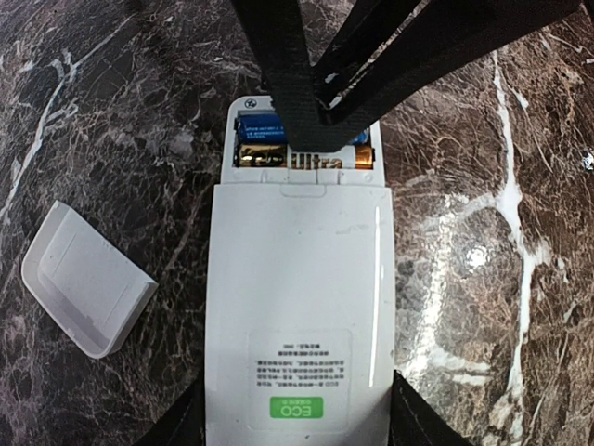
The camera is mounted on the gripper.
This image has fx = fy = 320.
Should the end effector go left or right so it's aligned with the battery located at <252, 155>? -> Left.
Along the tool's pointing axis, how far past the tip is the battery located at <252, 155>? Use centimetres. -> Around 3.7 centimetres.
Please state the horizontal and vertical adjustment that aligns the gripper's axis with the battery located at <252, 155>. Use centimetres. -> 1.4 centimetres left, then 6.6 centimetres up.
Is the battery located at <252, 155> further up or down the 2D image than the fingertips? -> Up.
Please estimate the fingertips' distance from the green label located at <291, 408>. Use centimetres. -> Around 1.5 centimetres.
